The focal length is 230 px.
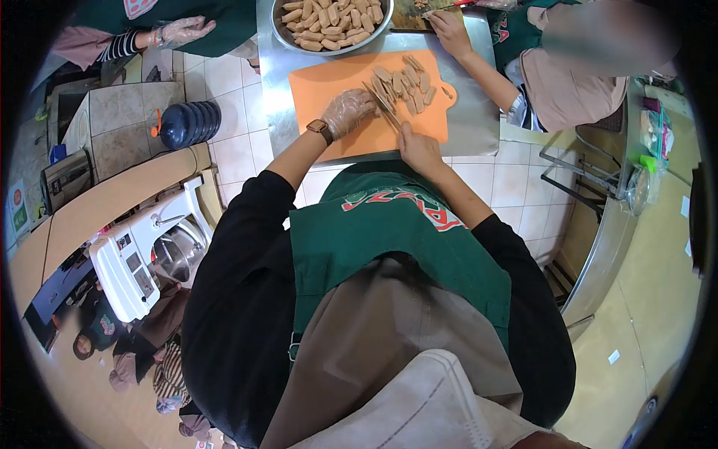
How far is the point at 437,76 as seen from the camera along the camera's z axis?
0.426 meters

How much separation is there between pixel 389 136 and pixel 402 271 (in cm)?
40.3

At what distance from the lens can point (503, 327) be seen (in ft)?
0.516

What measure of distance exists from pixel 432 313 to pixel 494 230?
27.9 centimetres

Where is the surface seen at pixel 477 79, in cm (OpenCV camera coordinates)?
(26.8, -32.0, 39.2)

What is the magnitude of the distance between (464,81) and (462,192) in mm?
290

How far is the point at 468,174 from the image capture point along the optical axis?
123.5cm

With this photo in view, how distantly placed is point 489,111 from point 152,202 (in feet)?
5.340

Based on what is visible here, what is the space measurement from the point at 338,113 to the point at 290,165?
14.1 cm

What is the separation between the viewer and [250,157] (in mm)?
1284

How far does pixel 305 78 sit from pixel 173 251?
160.6 cm

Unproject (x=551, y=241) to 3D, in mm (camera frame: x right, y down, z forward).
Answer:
(1640, 169, 1424)

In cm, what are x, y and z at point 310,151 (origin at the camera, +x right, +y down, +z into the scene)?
(-8.6, -12.4, 38.9)

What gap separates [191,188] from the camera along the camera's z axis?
1.177 meters

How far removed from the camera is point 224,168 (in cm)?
130.9

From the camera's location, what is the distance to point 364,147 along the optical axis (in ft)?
1.691

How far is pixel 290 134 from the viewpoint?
50.6 centimetres

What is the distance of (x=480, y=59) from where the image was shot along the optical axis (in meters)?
0.350
